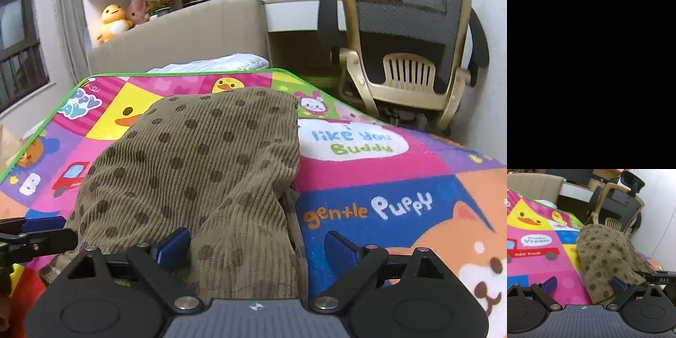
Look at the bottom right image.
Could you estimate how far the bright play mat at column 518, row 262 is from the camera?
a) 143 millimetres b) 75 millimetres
a)
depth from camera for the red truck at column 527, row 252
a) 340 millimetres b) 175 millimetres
b)
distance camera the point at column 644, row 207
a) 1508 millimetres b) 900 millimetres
b)
